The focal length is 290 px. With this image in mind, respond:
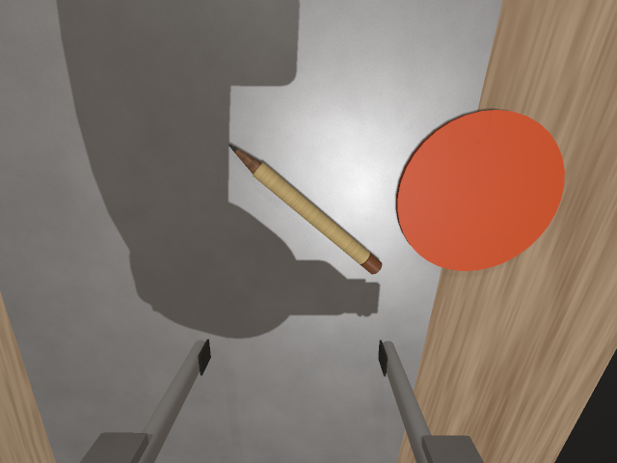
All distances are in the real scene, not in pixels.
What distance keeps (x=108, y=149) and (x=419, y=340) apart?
0.235 m

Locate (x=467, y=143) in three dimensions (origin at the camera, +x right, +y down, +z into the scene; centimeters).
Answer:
(8.8, -4.9, 16.3)

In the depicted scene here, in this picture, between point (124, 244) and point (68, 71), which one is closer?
point (68, 71)

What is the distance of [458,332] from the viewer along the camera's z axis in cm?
20.9

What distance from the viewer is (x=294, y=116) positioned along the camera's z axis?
0.163 metres

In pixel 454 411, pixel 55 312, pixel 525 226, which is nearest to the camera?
pixel 525 226

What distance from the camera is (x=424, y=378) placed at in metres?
0.223

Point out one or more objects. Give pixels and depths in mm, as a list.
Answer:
- pen [309, 211]: 170 mm
- coaster [480, 190]: 171 mm

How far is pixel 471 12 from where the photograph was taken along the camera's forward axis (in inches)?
5.76

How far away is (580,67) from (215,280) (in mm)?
241

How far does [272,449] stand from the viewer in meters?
0.249

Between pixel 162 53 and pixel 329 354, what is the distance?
21.4 cm

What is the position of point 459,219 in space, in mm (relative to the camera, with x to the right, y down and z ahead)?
(91, -7, 177)

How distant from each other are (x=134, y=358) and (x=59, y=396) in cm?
7.7

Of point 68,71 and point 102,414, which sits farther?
point 102,414

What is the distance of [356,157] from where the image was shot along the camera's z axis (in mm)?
170

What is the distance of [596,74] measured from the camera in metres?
0.155

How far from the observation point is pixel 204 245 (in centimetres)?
18.9
